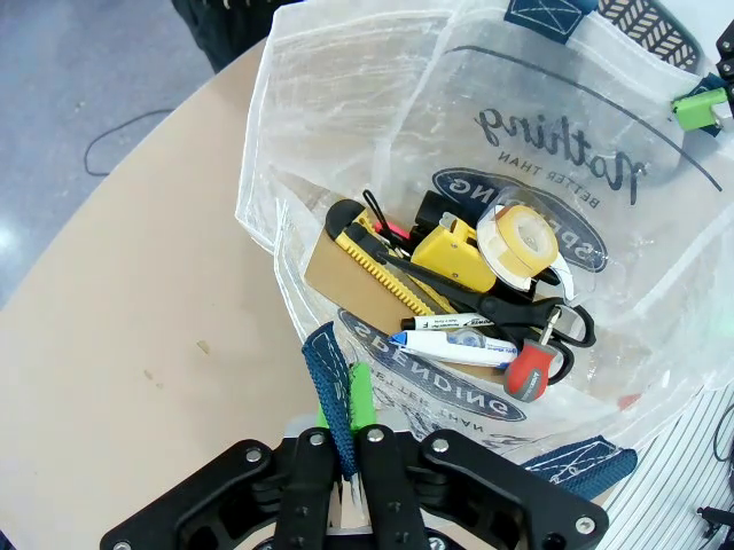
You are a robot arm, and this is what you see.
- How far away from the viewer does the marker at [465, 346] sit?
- ~8.7 inches
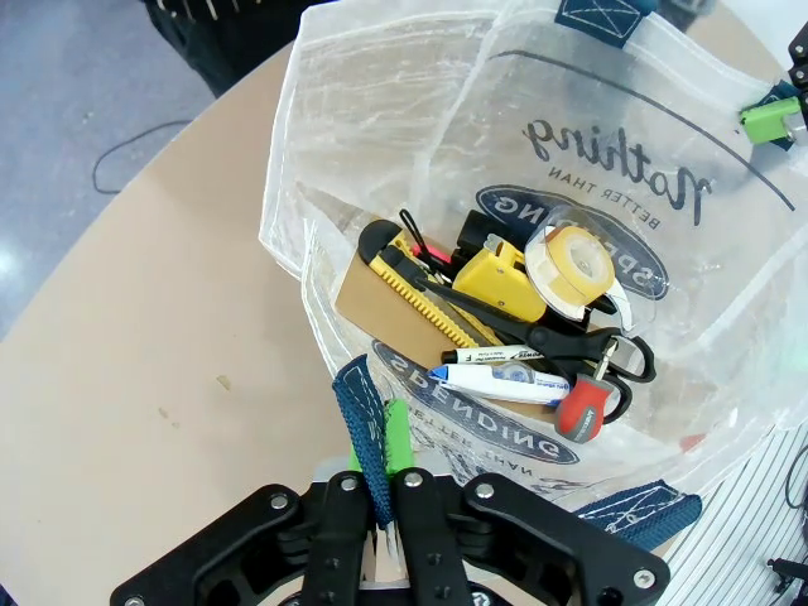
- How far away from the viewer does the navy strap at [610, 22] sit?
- ~4.8 inches
